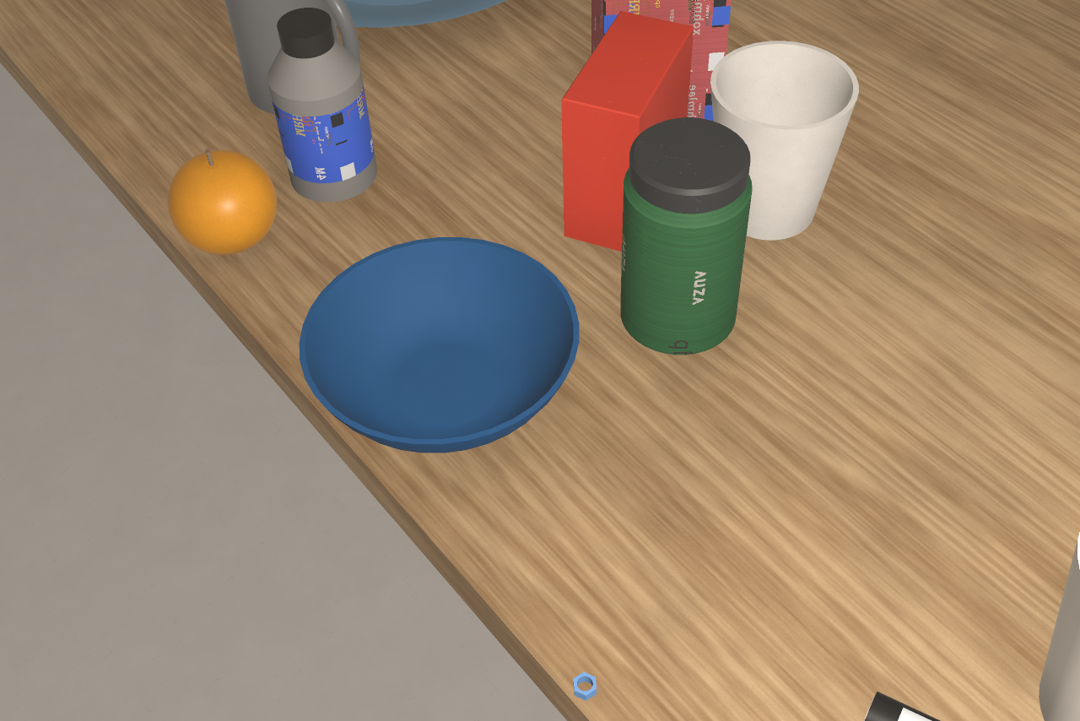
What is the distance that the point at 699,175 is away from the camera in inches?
23.19

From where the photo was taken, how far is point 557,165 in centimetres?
77.6

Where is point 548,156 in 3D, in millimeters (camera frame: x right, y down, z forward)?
(6, -127, 782)

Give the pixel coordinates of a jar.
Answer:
(683,235)

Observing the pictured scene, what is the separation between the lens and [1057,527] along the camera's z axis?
592 mm

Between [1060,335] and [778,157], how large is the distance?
7.01 inches

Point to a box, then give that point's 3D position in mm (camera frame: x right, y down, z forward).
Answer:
[614,114], at (39, -127, 652)

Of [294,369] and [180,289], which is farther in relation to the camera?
[180,289]

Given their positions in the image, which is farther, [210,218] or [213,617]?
[213,617]

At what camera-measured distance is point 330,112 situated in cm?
71.2

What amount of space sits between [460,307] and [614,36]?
17.3 centimetres

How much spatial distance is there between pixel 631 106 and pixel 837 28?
0.28m

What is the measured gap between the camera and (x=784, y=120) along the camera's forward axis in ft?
2.40

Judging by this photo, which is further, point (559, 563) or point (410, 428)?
point (410, 428)

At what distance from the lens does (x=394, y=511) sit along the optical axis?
0.63m

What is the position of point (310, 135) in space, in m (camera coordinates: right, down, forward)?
(-0.132, -0.129, 0.722)

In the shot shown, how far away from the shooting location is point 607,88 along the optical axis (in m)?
0.66

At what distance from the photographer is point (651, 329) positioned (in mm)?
654

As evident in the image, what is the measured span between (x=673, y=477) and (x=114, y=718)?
0.99 m
